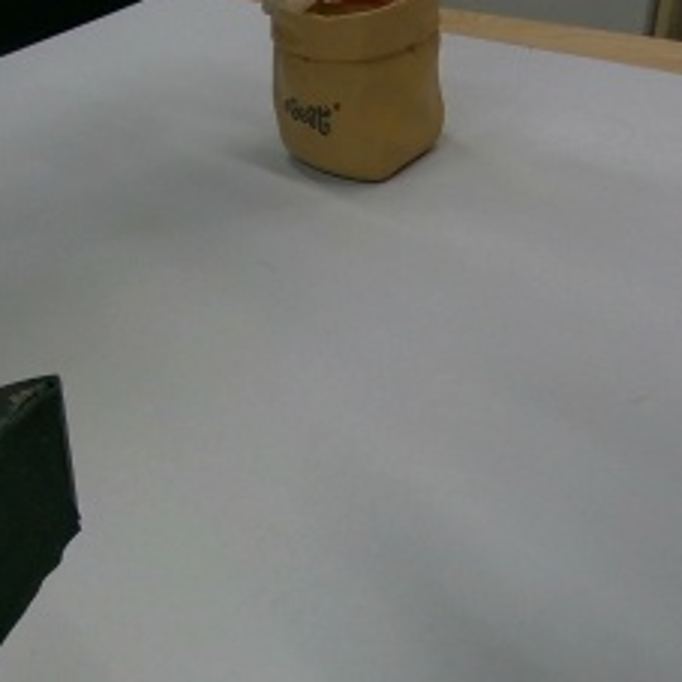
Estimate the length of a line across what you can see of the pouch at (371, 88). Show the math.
Real size: about 7.7 cm
Endpoints: (274, 88), (440, 88)
Apparent size = 440 - 274 = 166 px
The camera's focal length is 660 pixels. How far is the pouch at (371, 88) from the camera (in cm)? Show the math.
Depth = focal length * real size / apparent size = 660 * 7.7 / 166 = 30.6 cm
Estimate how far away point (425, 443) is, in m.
0.196
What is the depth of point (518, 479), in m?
0.182
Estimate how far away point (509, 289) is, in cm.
24.2
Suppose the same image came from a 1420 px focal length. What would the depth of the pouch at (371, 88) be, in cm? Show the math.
Depth = focal length * real size / apparent size = 1420 * 7.7 / 166 = 65.9 cm
